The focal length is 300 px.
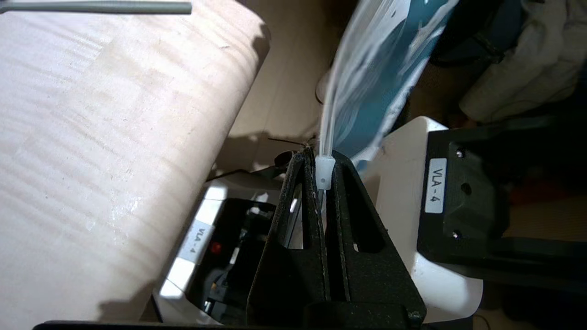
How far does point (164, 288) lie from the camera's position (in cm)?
65.5

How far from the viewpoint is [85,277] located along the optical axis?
21.2 centimetres

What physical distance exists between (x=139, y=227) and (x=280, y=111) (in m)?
0.986

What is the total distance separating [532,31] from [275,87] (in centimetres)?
99.9

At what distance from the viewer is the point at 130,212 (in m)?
0.237

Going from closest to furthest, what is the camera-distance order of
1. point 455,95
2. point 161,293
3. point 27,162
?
point 27,162, point 161,293, point 455,95

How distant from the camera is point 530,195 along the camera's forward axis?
154.4 centimetres

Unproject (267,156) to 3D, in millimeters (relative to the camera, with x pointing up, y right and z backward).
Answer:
(48, -105, -1100)

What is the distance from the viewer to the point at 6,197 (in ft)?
0.676

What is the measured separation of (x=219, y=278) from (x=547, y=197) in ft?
5.390

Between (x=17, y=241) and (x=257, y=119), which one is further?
(x=257, y=119)

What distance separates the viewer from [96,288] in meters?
0.213

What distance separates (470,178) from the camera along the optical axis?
0.193 m

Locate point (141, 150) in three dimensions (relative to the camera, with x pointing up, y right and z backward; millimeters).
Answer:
(16, -132, -255)

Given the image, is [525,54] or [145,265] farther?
[525,54]

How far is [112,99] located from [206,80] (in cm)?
8.6

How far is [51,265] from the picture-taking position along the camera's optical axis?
205mm

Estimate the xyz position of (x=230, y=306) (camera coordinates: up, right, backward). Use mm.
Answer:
(-338, -159, -730)

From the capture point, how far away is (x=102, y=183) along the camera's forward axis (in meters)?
0.234

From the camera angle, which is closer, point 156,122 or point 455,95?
point 156,122

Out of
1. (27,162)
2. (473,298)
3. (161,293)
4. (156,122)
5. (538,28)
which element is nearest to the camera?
(473,298)

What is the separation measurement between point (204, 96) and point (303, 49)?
45.02 inches

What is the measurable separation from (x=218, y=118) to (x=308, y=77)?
1068 millimetres
